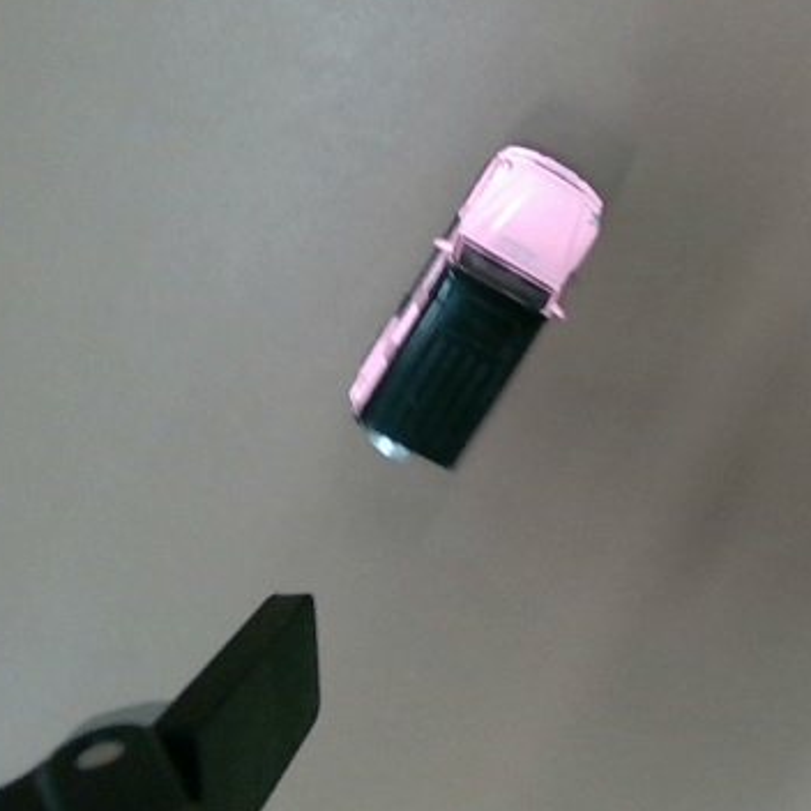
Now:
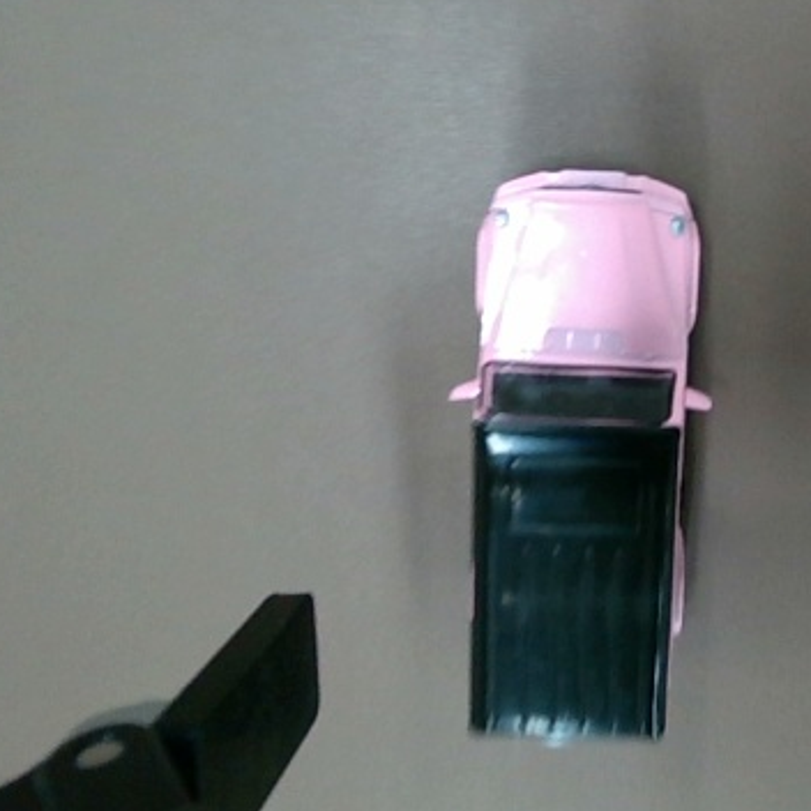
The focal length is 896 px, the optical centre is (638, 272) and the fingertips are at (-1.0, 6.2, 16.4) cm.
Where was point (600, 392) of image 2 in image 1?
[512, 280]
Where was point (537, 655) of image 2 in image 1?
[415, 396]
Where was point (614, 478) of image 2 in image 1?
[501, 324]
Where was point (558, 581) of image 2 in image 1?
[448, 363]
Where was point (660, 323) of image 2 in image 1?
[558, 262]
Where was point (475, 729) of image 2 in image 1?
[359, 418]
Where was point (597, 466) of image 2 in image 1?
[496, 314]
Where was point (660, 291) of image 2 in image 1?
[566, 247]
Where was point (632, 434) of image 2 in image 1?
[521, 307]
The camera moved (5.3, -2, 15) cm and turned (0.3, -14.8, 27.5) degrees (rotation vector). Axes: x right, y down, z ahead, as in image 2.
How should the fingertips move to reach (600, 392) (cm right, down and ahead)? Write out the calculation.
In image 1: (512, 280)
Lens distortion: small
With the camera's turn undone = (512, 280) rotated by (-0.3, 14.8, -27.5) degrees = (755, 287)
Shift in x = 755 - 600 = 155 px
Pixels from centre = 755 - 638 = 117 px
Depth = (focal length * move right - pixels from centre * move ahead) / shift = (896 * 5.3 - 117 * 15) / 155 = (4748.8 - 1755) / 155 = 2993.8 / 155 = 19.3 cm
Right of the camera = (x - centre x) * depth / focal length = (600 - 638) * 19.3 / 896 = -0.8 cm
Down from the camera = (y - centre y) * depth / focal length = (392 - 272) * 19.3 / 896 = 2.6 cm
Offset = (right, down, depth) - fingertips = (-0.8, 2.6, 19.3) - (-1.0, 6.2, 16.4) = (0.2, -3.6, 2.9) cm
Would the fingertips close on that exact spot? no
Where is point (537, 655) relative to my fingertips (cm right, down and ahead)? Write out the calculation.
In image 1: (415, 396)
Lens distortion: small
With the camera's turn undone = (415, 396) rotated by (-0.3, 14.8, -27.5) degrees = (723, 431)
Shift in y = 431 - 655 = -224 px
Pixels from centre = 431 - 272 = 159 px
Depth = (focal length * move down - pixels from centre * move ahead) / shift = (896 * (-2) - 159 * 15) / (-224) = (-1792 - 2385) / (-224) = -4177 / (-224) = 18.6 cm
Right of the camera = (x - centre x) * depth / focal length = (537 - 638) * 18.6 / 896 = -2.1 cm
Down from the camera = (y - centre y) * depth / focal length = (655 - 272) * 18.6 / 896 = 8.0 cm
Offset = (right, down, depth) - fingertips = (-2.1, 8.0, 18.6) - (-1.0, 6.2, 16.4) = (-1.1, 1.8, 2.2) cm
Would the fingertips close on that exact spot? no
